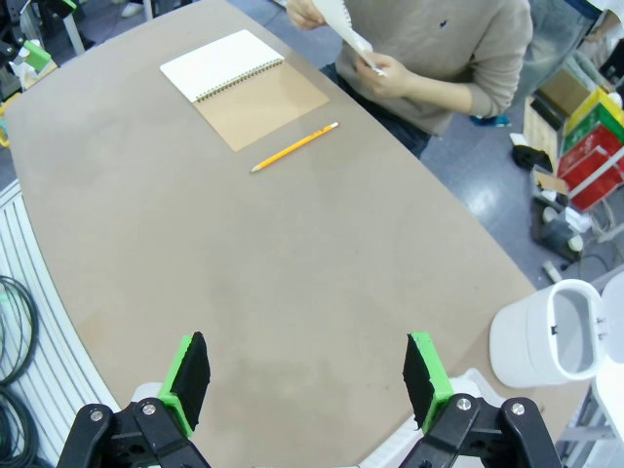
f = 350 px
the spot at pixel column 594, row 344 camera distance ... 0.365 metres
estimated depth of the spot at pixel column 417, row 170 ... 0.583 metres
the spot at pixel column 480, row 249 range from camera ... 0.538 metres
the spot at pixel column 397, row 152 distance from lens ... 0.591 metres
